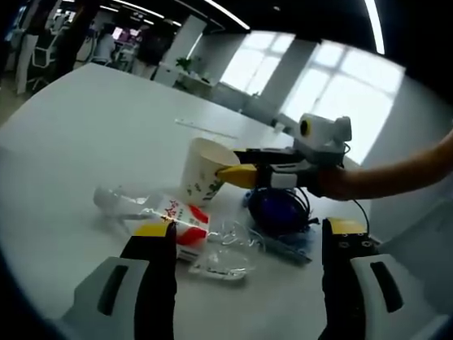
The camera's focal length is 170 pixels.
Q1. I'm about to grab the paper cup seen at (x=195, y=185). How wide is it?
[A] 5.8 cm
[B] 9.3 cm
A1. [A]

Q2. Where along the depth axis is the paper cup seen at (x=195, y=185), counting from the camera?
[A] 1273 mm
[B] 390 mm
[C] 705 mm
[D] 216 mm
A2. [D]

